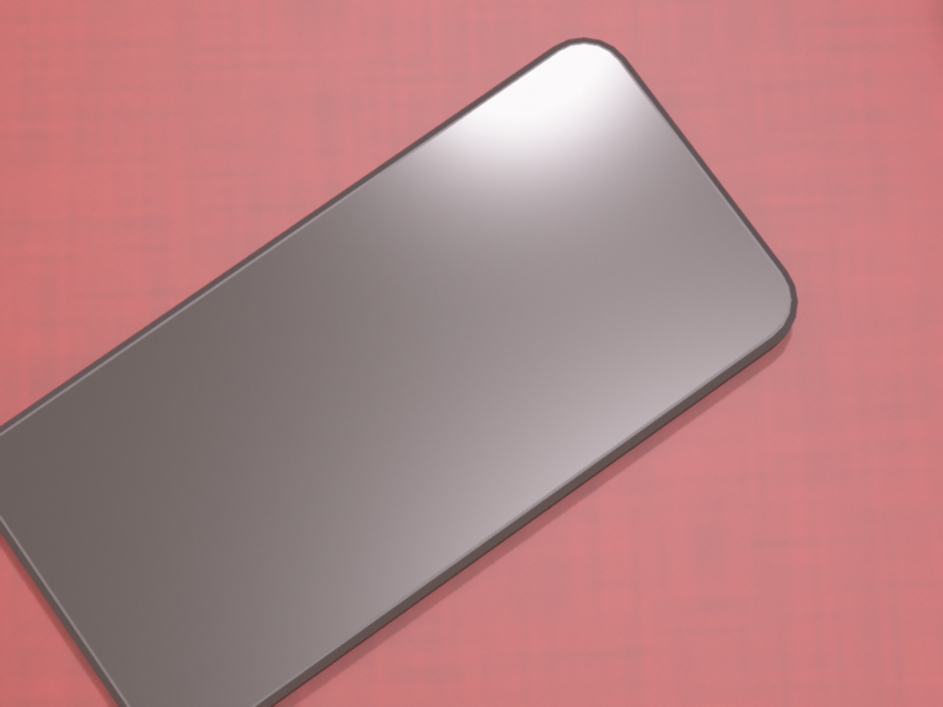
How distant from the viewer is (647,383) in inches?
15.65

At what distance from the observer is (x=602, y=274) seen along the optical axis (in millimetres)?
401

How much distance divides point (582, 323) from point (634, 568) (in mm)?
47

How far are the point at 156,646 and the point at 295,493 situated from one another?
0.122 feet

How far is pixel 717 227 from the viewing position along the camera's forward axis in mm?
403

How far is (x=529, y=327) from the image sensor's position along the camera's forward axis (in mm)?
399

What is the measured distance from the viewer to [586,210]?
15.88 inches

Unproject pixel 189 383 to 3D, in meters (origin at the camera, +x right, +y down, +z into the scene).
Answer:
(-0.052, 0.006, 0.397)

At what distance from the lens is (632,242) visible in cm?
40.2

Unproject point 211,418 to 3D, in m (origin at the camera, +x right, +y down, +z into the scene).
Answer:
(-0.048, 0.012, 0.396)

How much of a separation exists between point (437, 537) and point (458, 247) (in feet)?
0.179

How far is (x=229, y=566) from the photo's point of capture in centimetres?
39.1

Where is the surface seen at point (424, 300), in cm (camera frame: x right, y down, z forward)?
(-0.9, -1.0, 40.0)

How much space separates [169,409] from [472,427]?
5.6cm

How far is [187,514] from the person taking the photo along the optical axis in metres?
0.392

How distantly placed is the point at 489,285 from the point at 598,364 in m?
0.025

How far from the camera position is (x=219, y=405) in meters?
0.396

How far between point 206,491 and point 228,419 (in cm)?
1.4
